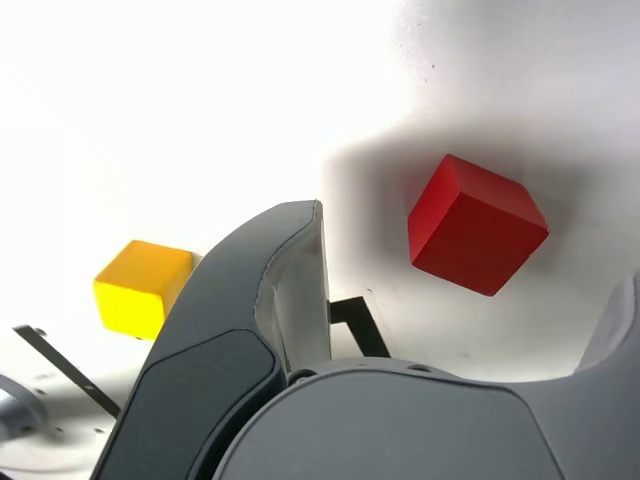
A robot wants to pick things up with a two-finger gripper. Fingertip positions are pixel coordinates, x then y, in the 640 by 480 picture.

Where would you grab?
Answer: [[385, 230], [557, 190]]

